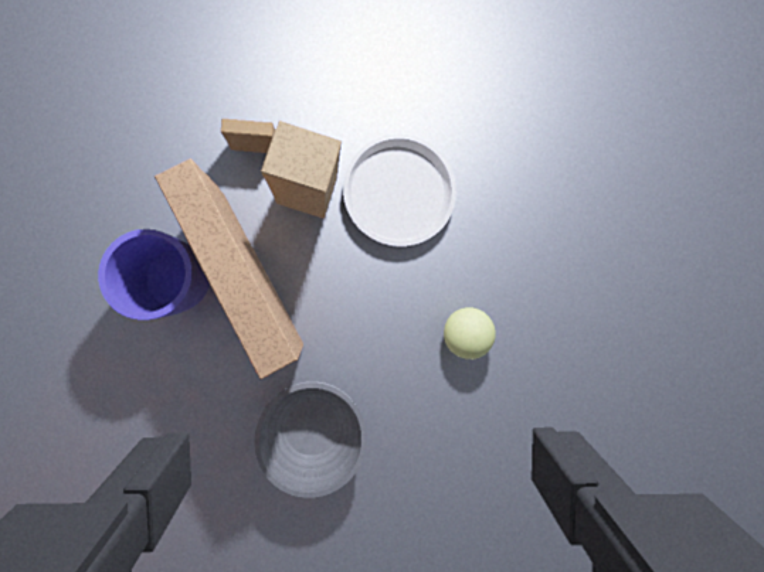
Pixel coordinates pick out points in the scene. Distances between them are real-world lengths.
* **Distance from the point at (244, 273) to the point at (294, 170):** 0.075 meters
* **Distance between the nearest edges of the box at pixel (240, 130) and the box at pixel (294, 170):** 0.014 meters
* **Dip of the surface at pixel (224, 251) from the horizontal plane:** 0 deg
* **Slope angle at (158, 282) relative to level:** 0 deg
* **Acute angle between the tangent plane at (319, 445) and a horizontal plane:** 2 deg
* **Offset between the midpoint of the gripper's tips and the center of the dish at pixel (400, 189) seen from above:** 0.149 meters
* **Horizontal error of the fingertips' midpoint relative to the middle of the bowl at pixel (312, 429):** 0.067 meters
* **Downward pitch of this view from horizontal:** 83 deg
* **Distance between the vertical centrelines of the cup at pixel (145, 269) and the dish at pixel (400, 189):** 0.206 meters
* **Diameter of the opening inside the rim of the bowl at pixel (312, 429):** 0.079 meters
